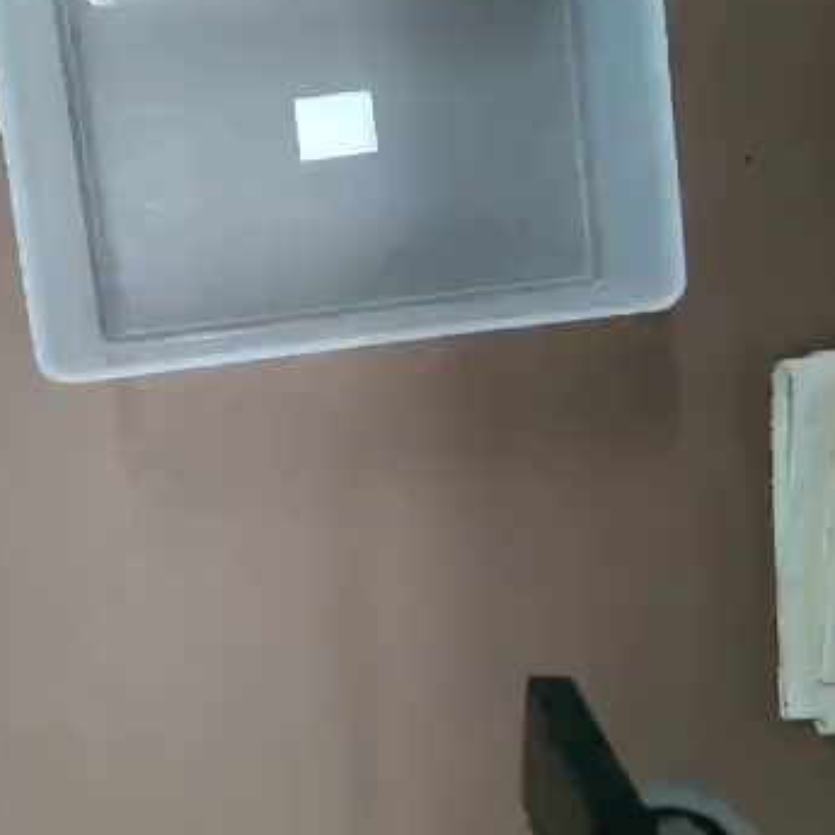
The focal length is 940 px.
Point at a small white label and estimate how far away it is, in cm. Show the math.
Position in the image: (335, 124)
Opposite edges: (296, 131), (372, 120)
Size in pixels = √((372 − 296)² + (131 − 120)²) = 77 px
Actual size ≈ 4.6 cm
Distance = focal length × actual size / size in pixels = 940 × 4.6 / 77 = 56.2 cm
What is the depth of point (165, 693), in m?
0.587
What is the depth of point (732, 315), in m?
0.560
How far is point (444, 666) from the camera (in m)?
0.584
